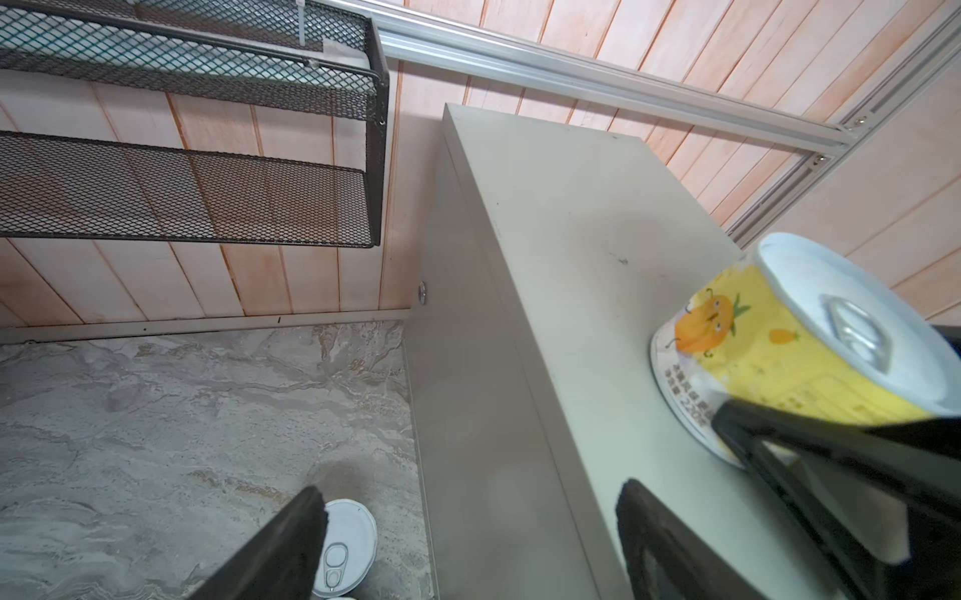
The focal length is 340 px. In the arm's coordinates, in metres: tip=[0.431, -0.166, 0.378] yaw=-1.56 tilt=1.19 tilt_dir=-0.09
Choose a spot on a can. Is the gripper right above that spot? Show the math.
Can: pixel (796, 336)
Going straight down, the gripper lands at: (386, 593)
Gap right in the image: about 0.102 m
Gap up in the image: about 0.042 m
Image right, in the arm's axes = (cos(yaw), sin(yaw)) = (cos(-1.56), sin(-1.56)) = (0.011, -1.000)
Image up, in the arm's axes = (-sin(yaw), cos(yaw)) = (1.000, 0.011)
Move = gap right * image right + gap up * image up = 0.102 * (0.011, -1.000) + 0.042 * (1.000, 0.011) = (0.043, -0.102) m
New position = tip + move = (0.431, -0.166) + (0.043, -0.102) = (0.474, -0.268) m
Length of the move = sqrt(0.043^2 + (-0.102)^2) = 0.111 m
Lined up (within 0.02 m)? 0.111 >= 0.02, so no
